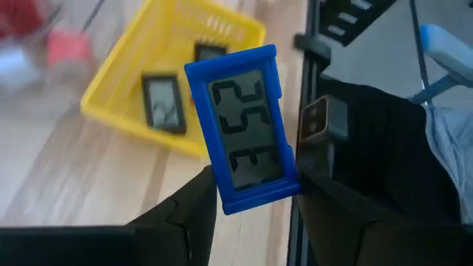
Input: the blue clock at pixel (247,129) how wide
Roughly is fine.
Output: 3 centimetres
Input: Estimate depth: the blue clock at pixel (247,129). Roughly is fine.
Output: 9 centimetres
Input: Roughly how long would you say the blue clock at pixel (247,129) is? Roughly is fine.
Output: 6 centimetres
